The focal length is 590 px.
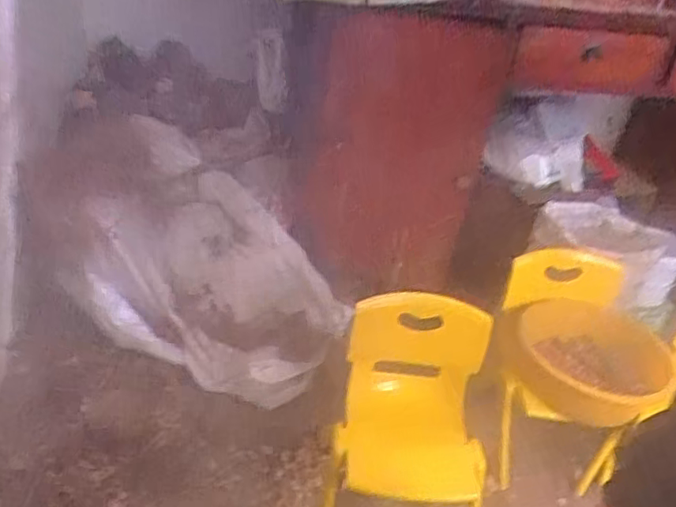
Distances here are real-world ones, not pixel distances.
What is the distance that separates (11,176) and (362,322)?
0.795m

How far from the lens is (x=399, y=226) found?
1.599 metres

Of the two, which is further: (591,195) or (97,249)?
(591,195)

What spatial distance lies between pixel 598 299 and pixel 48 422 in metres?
1.295

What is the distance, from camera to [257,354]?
144.6 centimetres

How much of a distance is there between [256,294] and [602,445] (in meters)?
0.923

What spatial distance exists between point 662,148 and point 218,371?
4.158ft

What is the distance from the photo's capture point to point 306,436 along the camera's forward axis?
1.439m

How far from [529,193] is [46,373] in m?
1.262

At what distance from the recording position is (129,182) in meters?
1.369

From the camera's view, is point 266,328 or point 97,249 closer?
point 97,249

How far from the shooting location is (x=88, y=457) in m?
1.264

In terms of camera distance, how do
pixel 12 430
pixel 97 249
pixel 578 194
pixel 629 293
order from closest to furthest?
pixel 12 430, pixel 97 249, pixel 629 293, pixel 578 194

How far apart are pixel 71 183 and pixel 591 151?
1324 millimetres

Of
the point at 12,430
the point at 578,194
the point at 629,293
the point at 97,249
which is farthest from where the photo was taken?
the point at 578,194

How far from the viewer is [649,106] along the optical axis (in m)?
1.543

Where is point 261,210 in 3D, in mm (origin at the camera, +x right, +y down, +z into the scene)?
(-206, -115, 1557)

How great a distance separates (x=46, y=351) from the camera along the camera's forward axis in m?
1.278

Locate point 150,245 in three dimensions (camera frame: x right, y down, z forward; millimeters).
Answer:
(-445, -18, 1377)

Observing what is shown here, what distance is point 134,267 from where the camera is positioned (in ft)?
4.439

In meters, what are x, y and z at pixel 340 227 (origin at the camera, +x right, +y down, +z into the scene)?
(0.007, -0.072, 1.610)

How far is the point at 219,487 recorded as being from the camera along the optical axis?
1.321m

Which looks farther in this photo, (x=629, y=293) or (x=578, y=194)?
(x=578, y=194)
